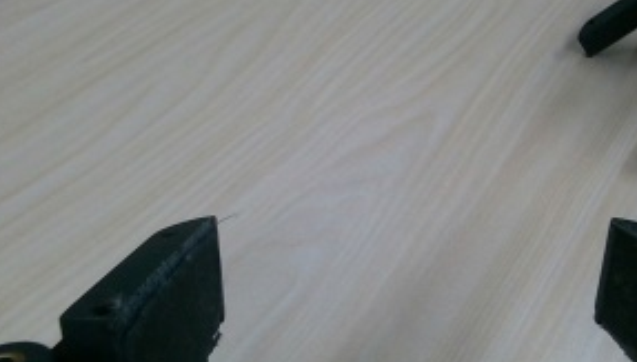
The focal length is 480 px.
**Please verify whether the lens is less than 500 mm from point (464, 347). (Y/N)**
Y.

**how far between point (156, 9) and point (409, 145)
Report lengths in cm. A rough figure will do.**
19 cm.

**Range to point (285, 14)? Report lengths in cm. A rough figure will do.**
33 cm.

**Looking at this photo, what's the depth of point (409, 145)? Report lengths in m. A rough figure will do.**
0.26 m.

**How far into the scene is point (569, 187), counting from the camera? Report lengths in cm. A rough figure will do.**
24 cm.

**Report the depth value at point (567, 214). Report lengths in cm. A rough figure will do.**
23 cm.

